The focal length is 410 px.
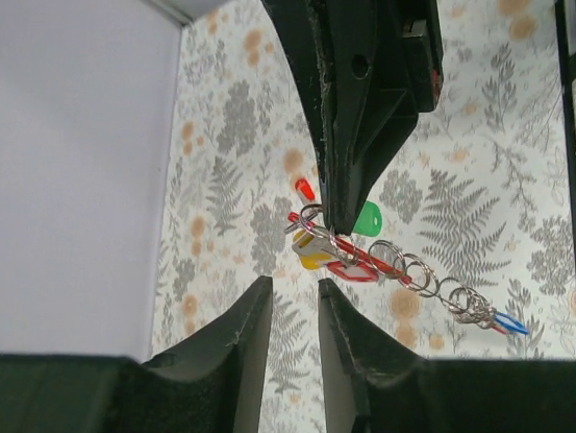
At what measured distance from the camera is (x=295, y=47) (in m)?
0.182

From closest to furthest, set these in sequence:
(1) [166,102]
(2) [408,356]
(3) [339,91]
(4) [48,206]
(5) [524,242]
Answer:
1. (2) [408,356]
2. (3) [339,91]
3. (5) [524,242]
4. (4) [48,206]
5. (1) [166,102]

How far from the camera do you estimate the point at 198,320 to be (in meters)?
0.717

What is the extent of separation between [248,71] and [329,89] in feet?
2.051

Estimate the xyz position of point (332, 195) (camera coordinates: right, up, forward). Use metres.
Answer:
(0.022, 0.010, 0.199)

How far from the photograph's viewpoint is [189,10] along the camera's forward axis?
0.940 meters

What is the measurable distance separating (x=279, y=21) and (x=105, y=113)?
72.6 cm

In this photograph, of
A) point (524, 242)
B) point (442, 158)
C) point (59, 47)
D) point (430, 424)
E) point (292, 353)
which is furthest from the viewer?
point (59, 47)

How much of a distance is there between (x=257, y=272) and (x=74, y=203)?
0.364 meters

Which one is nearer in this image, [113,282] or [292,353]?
[292,353]

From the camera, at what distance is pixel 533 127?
0.442 metres

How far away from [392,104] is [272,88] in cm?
54.5

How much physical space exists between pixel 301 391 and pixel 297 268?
0.573ft

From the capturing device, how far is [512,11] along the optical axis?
483mm

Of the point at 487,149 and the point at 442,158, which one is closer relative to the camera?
the point at 487,149

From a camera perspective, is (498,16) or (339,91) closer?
(339,91)

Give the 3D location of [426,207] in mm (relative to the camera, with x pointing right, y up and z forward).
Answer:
(172, 11, 500)

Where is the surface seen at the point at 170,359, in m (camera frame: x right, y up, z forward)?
(-0.022, -0.026, 0.074)

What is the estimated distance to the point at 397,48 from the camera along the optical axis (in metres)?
0.186

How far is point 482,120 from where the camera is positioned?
47.9 cm

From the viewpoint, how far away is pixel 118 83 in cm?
83.2

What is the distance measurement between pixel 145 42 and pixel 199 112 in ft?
0.705

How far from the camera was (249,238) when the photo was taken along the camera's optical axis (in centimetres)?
67.9
